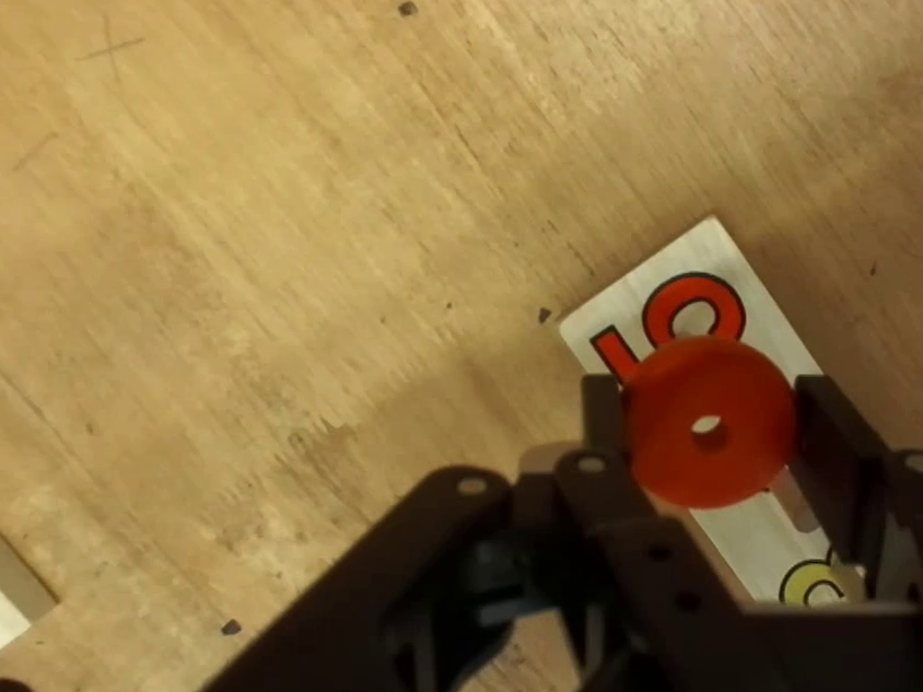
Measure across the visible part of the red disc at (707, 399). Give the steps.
True size ≈ 3.5 cm
Endpoints: (702, 337), (718, 507)
Apparent size = √((718 − 702)² + (507 − 337)²) = 171 px
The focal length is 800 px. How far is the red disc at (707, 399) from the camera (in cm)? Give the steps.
Depth = focal length × true size / apparent size = 800 × 3.5 / 171 = 16.4 cm
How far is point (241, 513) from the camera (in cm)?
24.9
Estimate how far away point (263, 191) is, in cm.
23.0
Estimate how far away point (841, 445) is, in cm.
13.9
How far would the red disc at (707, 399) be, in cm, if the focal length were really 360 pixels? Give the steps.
Depth = focal length × true size / apparent size = 360 × 3.5 / 171 = 7.4 cm
